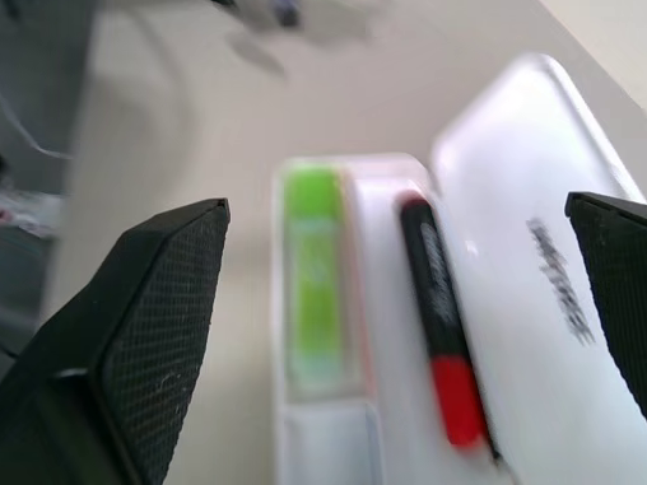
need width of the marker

approximately 17 millimetres

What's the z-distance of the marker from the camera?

approximately 231 millimetres

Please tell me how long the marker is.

approximately 124 millimetres

